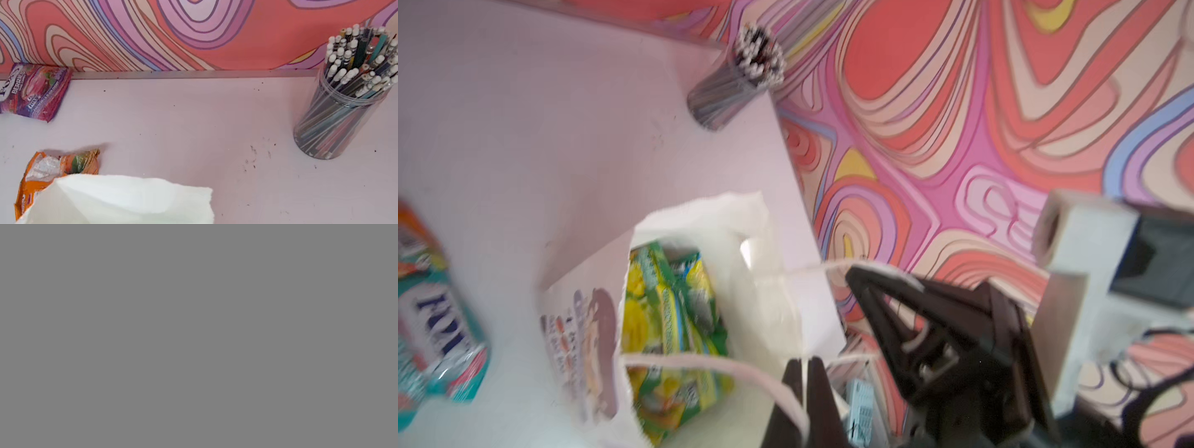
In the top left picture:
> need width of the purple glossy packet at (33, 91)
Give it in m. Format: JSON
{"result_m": 0.139}
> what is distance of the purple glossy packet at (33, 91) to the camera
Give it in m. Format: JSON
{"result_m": 0.601}
